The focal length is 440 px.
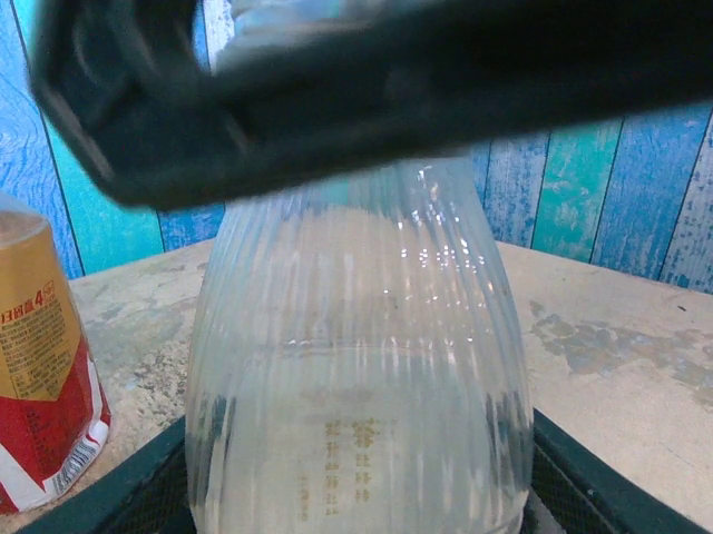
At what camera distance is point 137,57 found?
36mm

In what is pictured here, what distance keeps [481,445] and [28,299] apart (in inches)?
8.09

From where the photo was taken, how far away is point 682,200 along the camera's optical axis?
50.1cm

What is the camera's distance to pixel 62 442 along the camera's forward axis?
0.708 ft

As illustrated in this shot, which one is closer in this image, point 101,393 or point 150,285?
point 101,393

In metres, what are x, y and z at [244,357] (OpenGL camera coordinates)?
(-0.016, -0.013, -0.062)

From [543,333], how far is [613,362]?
59 mm

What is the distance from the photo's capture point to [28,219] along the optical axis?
193 millimetres

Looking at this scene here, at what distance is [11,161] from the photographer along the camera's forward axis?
40.6cm

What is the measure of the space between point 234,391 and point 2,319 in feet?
0.579

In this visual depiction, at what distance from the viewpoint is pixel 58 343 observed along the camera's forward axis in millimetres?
207

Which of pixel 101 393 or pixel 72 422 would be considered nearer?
pixel 72 422

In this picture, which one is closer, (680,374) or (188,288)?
(680,374)

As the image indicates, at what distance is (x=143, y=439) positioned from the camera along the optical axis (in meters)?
0.260

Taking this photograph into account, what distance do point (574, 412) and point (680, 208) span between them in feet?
1.169

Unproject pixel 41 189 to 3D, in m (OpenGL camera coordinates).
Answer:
(-0.316, 0.078, -0.430)

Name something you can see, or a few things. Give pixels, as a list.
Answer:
- clear bottle (357, 367)

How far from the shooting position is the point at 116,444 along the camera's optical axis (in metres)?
0.256
